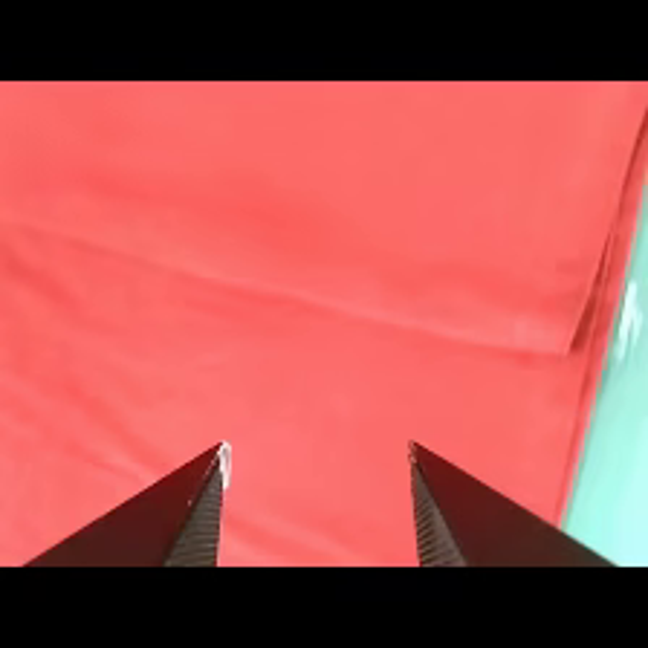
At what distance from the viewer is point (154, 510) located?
126mm

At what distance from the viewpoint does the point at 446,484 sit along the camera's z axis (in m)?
0.137

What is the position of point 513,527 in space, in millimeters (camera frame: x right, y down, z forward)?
(40, 29, 115)

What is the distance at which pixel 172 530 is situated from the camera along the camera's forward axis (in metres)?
0.122

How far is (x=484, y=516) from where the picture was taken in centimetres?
12.1

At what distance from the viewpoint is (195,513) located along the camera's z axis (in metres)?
0.137

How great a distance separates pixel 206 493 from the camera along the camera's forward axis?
0.145 metres

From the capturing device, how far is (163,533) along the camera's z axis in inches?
4.68

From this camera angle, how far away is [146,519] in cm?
12.2

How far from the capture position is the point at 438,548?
13.9cm
